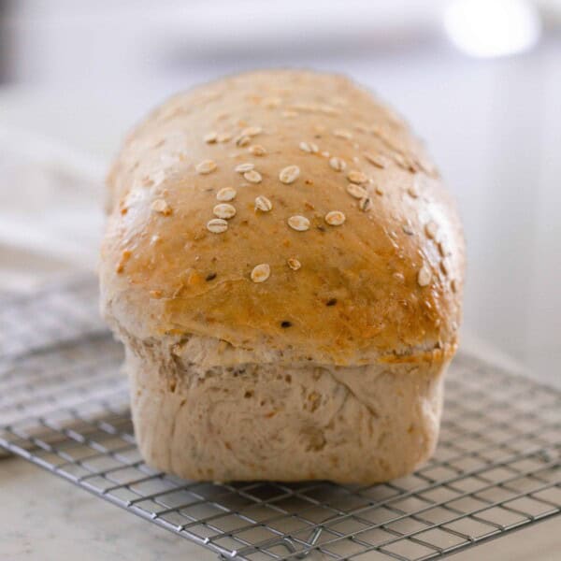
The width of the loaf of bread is 12.0 cm.
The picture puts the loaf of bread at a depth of 50.6 cm.
